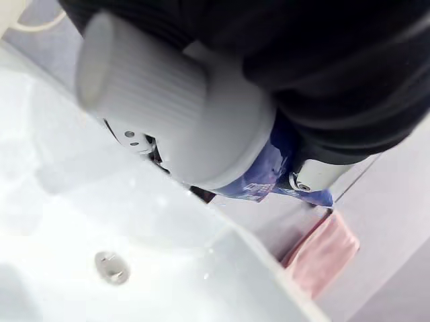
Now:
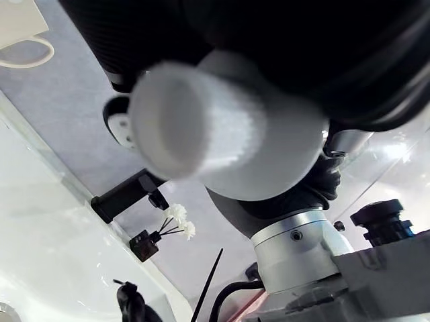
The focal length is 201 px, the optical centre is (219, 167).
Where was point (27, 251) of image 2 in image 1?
[135, 199]
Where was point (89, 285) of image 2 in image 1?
[187, 219]
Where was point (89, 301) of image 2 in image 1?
[191, 231]
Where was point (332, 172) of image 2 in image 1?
moved
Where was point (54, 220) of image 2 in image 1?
[145, 172]
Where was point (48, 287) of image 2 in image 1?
[159, 224]
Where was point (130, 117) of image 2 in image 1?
moved
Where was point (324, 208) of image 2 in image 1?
on the gripper
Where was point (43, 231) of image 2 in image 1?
[140, 182]
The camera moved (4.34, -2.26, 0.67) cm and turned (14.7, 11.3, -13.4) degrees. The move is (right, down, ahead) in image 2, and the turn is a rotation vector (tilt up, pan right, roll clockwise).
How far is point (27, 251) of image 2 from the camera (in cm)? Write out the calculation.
In image 1: (135, 199)
Lens distortion: small
Without the rotation = (135, 199) rotated by (-14.7, -11.3, 13.4) degrees = (62, 232)
Parallax in x = 62 - 27 = 35 px
Pixels from centre = 62 - 219 = -157 px
Depth = (focal length * move right - pixels from centre * move ahead) / parallax = (201 * 4.34 - (-157) * 0.67) / 35 = (872.34 - (-105.19)) / 35 = 977.53 / 35 = 27.9 cm
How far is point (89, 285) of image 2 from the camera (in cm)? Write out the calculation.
In image 1: (187, 219)
Lens distortion: small
Without the rotation = (187, 219) rotated by (-14.7, -11.3, 13.4) degrees = (119, 268)
Parallax in x = 119 - 89 = 30 px
Pixels from centre = 119 - 219 = -100 px
Depth = (focal length * move right - pixels from centre * move ahead) / parallax = (201 * 4.34 - (-100) * 0.67) / 30 = (872.34 - (-67)) / 30 = 939.34 / 30 = 31.3 cm
